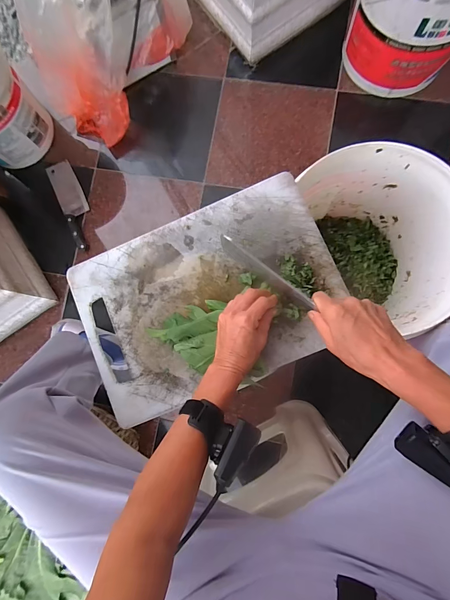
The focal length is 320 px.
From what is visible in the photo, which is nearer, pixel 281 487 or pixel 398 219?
pixel 281 487

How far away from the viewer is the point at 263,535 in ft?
1.25

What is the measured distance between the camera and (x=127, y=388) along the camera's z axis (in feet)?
1.64

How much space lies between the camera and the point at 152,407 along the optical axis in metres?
0.49

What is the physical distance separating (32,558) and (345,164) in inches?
37.60

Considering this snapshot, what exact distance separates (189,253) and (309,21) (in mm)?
808

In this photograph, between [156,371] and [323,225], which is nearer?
[156,371]

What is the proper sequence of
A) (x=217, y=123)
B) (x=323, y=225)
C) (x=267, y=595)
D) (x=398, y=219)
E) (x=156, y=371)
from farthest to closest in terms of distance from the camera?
(x=217, y=123) → (x=323, y=225) → (x=398, y=219) → (x=156, y=371) → (x=267, y=595)

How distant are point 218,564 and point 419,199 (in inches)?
25.36

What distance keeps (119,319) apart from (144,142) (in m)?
0.75

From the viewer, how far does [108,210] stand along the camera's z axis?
0.88 meters

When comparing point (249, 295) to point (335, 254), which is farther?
point (335, 254)

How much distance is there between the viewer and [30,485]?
1.219 feet

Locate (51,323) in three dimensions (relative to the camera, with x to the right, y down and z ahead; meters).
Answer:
(-0.463, 0.063, 0.844)

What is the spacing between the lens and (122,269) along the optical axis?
1.714 feet

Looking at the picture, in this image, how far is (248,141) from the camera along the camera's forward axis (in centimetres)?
86.1

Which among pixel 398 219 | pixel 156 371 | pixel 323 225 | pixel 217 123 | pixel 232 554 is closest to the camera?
pixel 232 554

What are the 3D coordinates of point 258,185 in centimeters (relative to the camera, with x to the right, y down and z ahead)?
(5.4, -18.4, 50.7)

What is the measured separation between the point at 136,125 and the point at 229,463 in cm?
98.3

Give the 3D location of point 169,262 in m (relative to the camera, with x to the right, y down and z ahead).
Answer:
(-0.091, -0.061, 0.515)

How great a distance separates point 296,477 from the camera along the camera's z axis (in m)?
0.50

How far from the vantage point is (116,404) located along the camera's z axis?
19.60 inches

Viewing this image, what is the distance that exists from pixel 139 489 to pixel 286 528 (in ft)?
0.62
